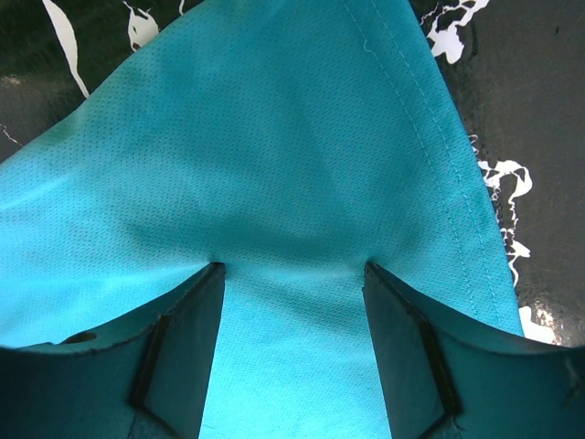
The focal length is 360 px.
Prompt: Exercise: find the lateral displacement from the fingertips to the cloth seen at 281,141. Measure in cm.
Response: 0.3 left

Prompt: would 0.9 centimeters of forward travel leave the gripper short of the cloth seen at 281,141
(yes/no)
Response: Yes

